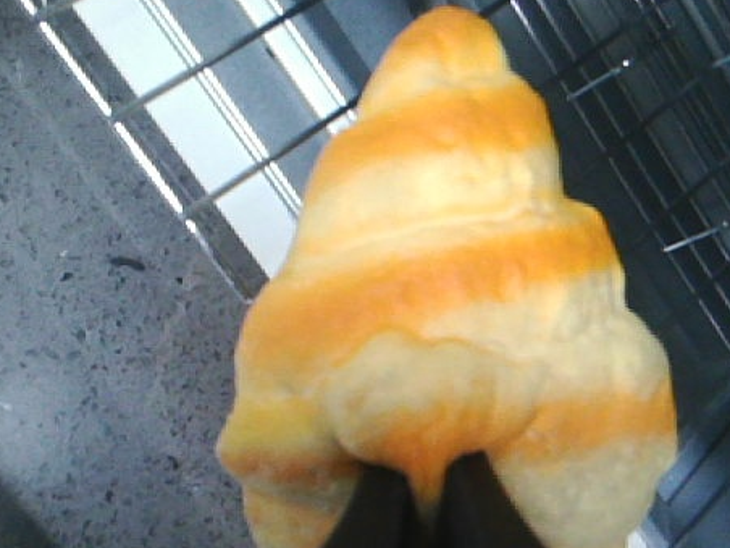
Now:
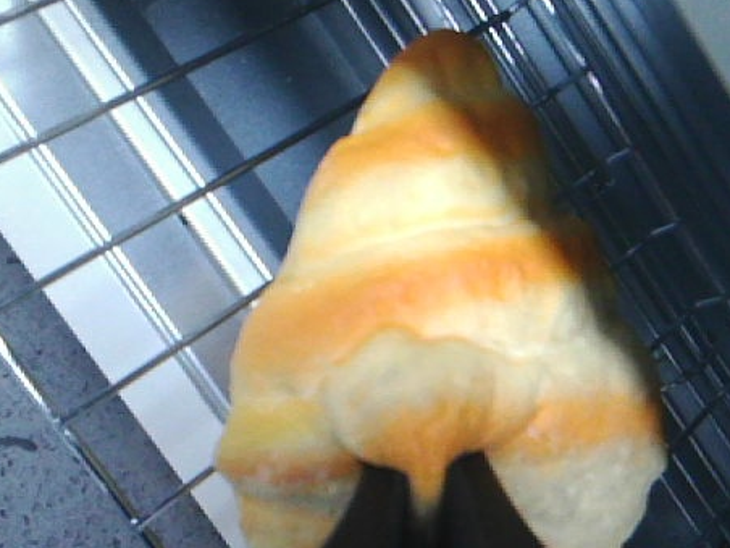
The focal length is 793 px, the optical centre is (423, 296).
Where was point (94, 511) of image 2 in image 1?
[197, 326]
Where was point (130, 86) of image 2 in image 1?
out of view
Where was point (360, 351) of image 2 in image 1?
moved
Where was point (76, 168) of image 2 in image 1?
out of view
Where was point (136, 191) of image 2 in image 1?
[223, 19]
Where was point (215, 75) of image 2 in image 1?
out of view
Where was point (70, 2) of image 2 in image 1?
out of view
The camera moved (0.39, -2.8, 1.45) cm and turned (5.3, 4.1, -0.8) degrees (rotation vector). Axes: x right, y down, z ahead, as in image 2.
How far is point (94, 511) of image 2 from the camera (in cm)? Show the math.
In image 1: (197, 326)
Lens distortion: small
Corrected for the turn = (197, 326) rotated by (-5.3, -4.1, 0.8) degrees = (131, 398)
Shift in y = 398 - 511 = -113 px
Pixels from centre = 398 - 296 = 102 px
Depth = (focal length · move down - pixels from centre · move ahead) / shift = (793 · (-2.8) - 102 · 1.45) / (-113) = (-2220.4 - 147.9) / (-113) = -2368.3 / (-113) = 21.0 cm
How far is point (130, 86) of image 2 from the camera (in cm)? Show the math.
In image 1: out of view, so can't triangulate
Depth ≈ 19.8 cm
